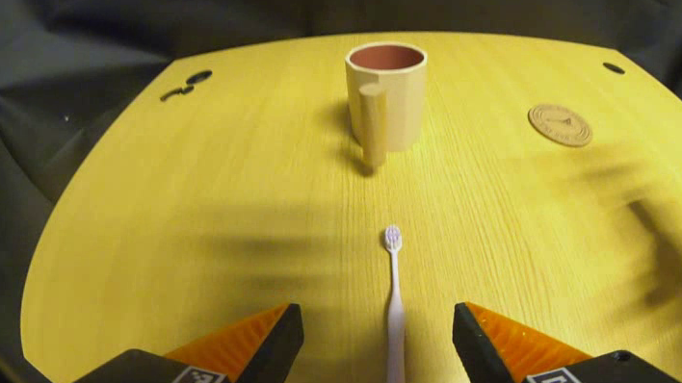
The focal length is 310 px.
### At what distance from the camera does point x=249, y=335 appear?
Depth: 11.6 cm.

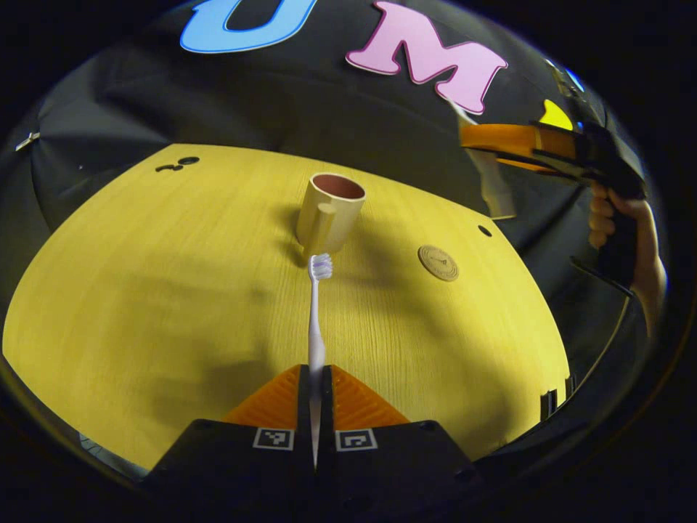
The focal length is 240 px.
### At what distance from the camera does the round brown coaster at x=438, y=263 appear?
Depth: 40.4 cm.

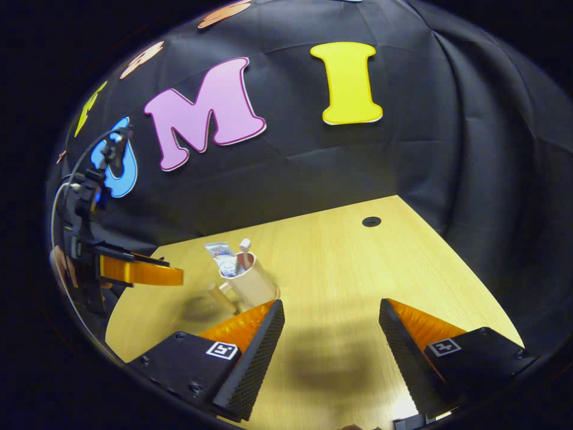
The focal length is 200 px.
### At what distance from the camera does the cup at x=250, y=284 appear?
Depth: 31.1 cm.

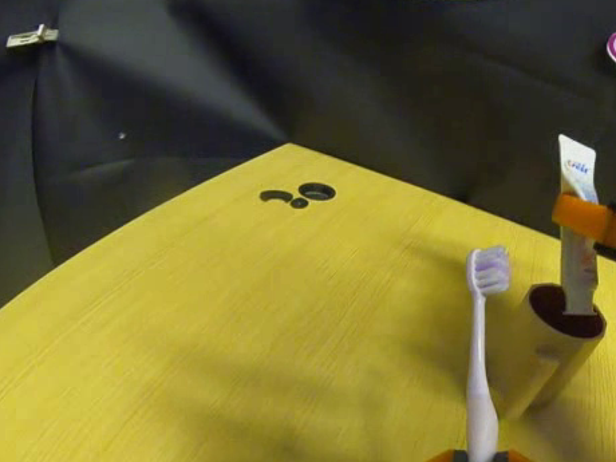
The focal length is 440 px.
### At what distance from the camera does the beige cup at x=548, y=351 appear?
Depth: 25.6 cm.

